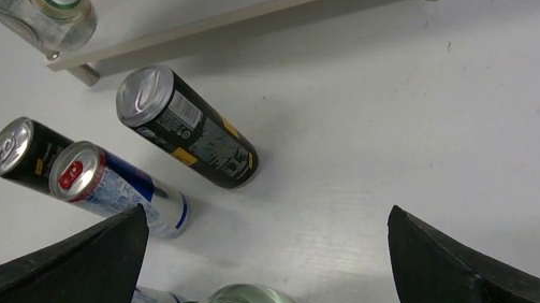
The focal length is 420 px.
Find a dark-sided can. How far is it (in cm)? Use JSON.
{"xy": [25, 150], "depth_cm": 35.1}
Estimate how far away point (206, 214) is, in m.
0.433
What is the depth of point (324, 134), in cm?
41.5
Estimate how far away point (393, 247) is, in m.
0.143
